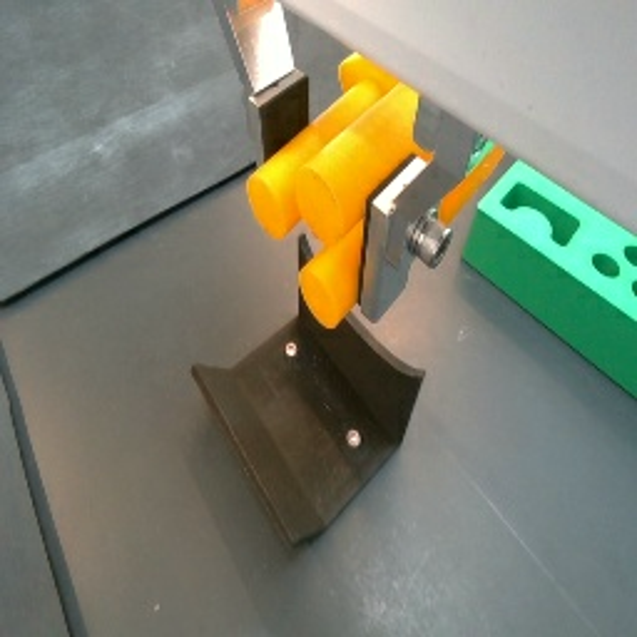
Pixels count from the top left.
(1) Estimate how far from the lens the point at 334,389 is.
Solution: 31 centimeters.
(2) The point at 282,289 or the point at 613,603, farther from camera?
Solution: The point at 282,289.
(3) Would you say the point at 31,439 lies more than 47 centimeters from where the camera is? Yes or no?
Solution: No.
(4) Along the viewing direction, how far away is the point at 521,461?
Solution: 29 centimeters.
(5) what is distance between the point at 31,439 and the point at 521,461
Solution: 37 centimeters.
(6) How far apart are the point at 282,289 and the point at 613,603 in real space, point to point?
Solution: 29 centimeters.
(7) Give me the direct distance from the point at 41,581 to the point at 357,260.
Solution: 24 centimeters.
